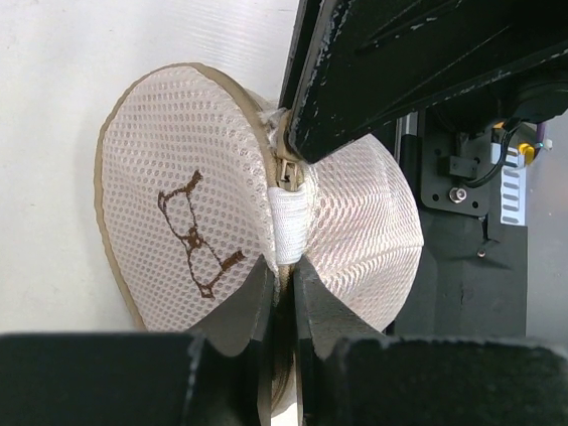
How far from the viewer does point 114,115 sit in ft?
0.664

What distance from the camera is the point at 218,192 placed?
0.526ft

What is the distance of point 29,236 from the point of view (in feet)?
0.832

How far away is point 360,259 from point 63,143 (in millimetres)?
213

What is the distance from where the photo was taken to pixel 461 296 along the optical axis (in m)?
0.330

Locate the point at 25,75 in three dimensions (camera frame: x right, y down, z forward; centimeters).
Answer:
(-17.3, -9.2, 26.6)

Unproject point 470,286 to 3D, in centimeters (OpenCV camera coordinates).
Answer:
(16.0, 6.3, 33.3)

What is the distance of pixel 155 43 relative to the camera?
0.956ft

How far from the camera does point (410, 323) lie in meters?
0.317

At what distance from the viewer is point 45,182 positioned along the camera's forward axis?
26.0 centimetres

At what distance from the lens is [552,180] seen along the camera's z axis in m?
0.376

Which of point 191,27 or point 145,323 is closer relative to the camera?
point 145,323

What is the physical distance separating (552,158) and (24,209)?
1.479 feet

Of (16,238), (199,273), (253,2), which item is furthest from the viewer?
(253,2)

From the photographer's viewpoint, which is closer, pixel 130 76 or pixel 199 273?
pixel 199 273

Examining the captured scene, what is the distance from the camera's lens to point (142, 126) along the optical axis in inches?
7.36

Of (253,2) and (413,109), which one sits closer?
(413,109)

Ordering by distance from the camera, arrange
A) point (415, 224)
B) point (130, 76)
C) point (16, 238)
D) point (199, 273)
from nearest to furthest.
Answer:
1. point (199, 273)
2. point (415, 224)
3. point (16, 238)
4. point (130, 76)

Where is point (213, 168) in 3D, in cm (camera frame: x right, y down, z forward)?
(-2.8, -1.8, 15.8)

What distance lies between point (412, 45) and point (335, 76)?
0.021 metres

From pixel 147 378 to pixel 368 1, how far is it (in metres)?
0.094

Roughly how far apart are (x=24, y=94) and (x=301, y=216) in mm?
240

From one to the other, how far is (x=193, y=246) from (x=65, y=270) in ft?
0.420
